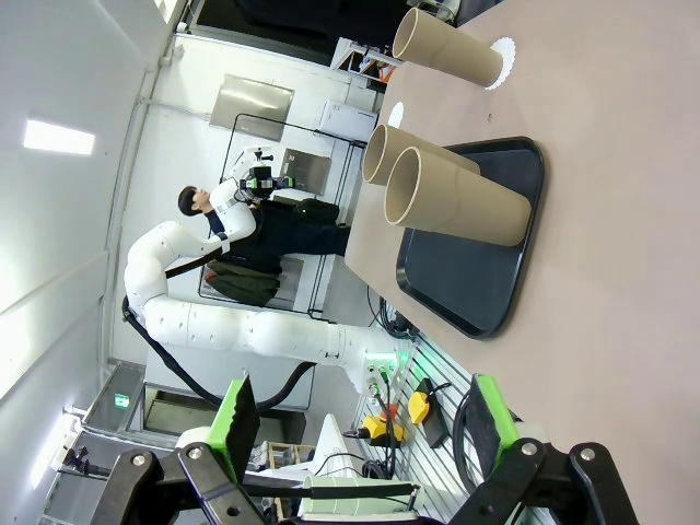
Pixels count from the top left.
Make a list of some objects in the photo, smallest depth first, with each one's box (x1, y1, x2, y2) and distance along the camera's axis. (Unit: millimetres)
- brown paper cup: [385, 148, 530, 246], 378 mm
- brown paper cup: [393, 8, 503, 88], 478 mm
- brown paper cup: [362, 125, 480, 185], 487 mm
- white paper doily: [486, 37, 516, 90], 524 mm
- black plastic tray: [397, 137, 545, 339], 528 mm
- white paper doily: [387, 102, 404, 128], 959 mm
- green jacket: [206, 260, 280, 306], 3887 mm
- green exit sign: [115, 394, 130, 409], 4141 mm

